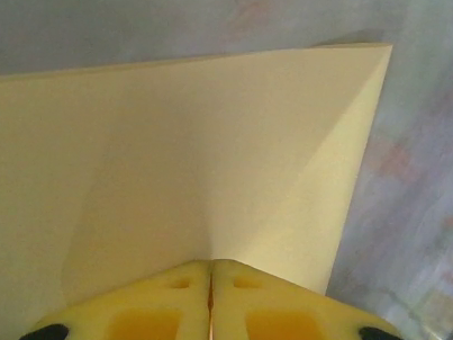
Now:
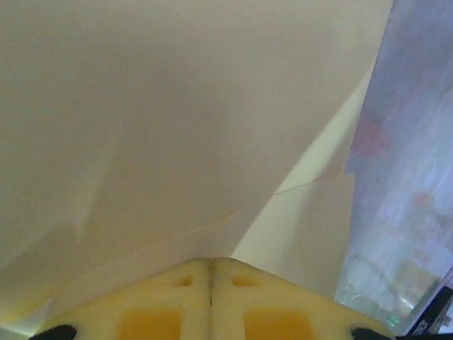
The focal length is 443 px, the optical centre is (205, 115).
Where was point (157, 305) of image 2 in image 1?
moved
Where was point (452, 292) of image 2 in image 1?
out of view
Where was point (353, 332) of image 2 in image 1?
on the gripper
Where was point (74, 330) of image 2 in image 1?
on the gripper
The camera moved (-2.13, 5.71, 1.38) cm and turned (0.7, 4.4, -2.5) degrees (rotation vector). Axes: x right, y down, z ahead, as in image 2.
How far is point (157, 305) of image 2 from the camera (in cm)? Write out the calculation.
Same point in image 1: it moved, so can't triangulate
Estimated depth ≈ 7.1 cm
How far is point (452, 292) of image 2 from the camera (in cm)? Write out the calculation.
Same point in image 1: out of view, so can't triangulate
Estimated depth ≈ 44.5 cm
